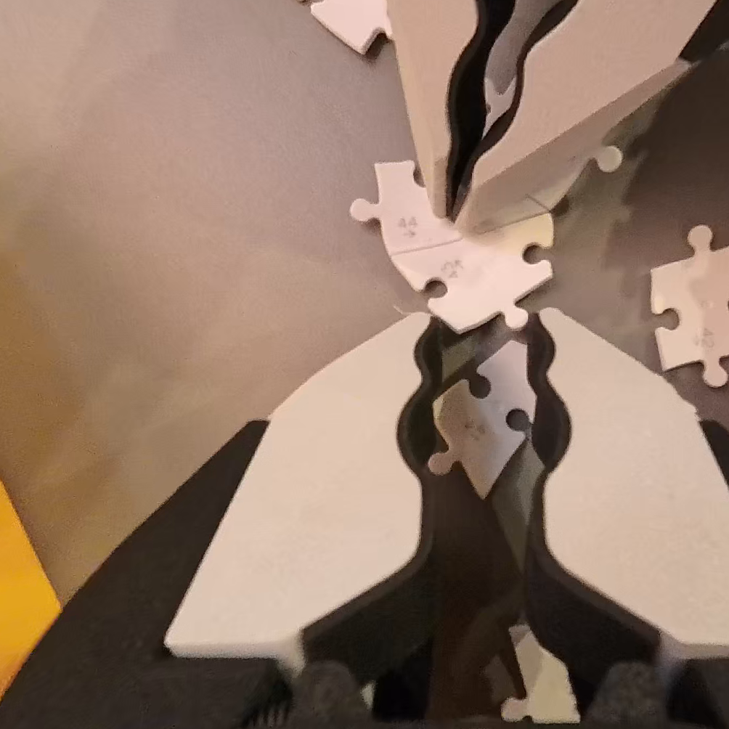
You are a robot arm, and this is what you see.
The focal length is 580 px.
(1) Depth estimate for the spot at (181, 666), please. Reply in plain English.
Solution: The distance between the lens and the spot at (181, 666) is 0.066 metres.
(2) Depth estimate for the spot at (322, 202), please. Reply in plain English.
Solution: The distance between the lens and the spot at (322, 202) is 0.153 metres.
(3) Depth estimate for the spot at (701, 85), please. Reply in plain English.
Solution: The distance between the lens and the spot at (701, 85) is 0.135 metres.
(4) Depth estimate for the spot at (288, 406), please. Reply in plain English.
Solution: The distance between the lens and the spot at (288, 406) is 0.101 metres.
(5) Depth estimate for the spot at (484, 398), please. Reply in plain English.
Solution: The distance between the lens and the spot at (484, 398) is 0.144 metres.
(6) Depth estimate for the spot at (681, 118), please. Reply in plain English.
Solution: The distance between the lens and the spot at (681, 118) is 0.136 metres.
